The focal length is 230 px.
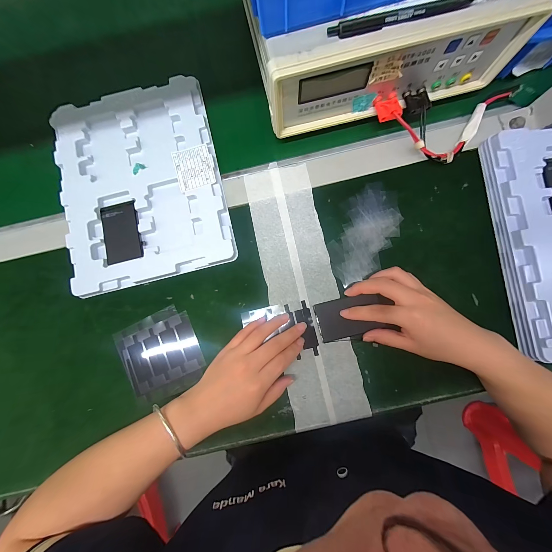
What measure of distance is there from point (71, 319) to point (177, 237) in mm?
172

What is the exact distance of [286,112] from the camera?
286mm

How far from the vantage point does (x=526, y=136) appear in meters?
0.28

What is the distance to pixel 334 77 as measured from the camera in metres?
0.26

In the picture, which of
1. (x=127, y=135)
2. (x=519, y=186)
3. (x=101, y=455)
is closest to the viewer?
(x=101, y=455)

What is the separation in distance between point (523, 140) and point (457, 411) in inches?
39.71

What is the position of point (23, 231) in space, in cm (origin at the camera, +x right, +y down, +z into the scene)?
(-37.0, -6.5, 34.0)

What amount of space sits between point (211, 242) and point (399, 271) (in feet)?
0.77

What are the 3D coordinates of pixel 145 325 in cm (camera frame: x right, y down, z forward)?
(-17.3, 6.5, 30.7)

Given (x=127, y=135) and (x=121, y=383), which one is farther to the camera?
(x=127, y=135)

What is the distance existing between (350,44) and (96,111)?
34.9cm

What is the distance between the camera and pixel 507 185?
28.1 cm

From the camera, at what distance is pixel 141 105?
1.088ft

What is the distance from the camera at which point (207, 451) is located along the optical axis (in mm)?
282

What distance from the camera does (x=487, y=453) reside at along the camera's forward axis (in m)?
0.79

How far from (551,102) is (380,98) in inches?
8.34

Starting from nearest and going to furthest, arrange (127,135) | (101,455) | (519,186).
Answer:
(101,455), (519,186), (127,135)

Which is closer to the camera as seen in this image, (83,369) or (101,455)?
(101,455)

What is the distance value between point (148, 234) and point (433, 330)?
363mm

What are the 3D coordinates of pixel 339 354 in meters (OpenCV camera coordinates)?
(0.080, 0.099, 0.290)

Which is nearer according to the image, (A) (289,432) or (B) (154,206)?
(A) (289,432)

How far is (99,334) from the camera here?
30.3 centimetres

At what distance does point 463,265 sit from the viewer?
29.8 cm
